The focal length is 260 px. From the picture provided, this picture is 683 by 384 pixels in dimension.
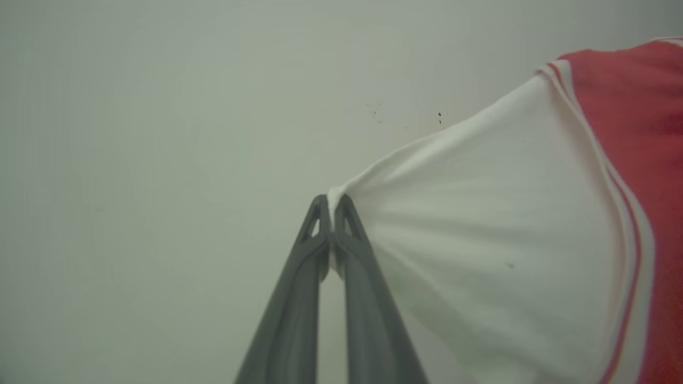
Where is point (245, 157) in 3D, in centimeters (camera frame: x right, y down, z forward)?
(-14.1, -3.9, 39.0)

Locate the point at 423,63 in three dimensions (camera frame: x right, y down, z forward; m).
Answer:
(0.141, -0.202, 0.433)

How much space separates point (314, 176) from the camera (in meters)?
0.367

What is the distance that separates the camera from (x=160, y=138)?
0.404m

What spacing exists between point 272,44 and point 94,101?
0.971ft

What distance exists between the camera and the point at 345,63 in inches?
16.99

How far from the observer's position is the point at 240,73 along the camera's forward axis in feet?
1.372

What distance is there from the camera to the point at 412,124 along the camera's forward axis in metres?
0.406

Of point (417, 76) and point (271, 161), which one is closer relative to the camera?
point (271, 161)

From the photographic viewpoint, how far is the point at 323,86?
42.6 cm

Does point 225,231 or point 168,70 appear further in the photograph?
point 168,70

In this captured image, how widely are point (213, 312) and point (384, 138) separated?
355 mm

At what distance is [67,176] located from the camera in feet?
1.272

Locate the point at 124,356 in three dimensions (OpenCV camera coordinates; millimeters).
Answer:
(-327, 263, 376)

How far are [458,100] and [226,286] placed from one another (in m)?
0.457

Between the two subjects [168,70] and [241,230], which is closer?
[241,230]

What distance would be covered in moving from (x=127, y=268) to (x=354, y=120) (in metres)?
0.410

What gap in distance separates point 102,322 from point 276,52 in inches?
19.77

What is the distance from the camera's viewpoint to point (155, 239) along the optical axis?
375mm

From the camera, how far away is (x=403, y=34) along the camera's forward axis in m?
0.437

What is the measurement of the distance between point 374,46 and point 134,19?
39.6 cm
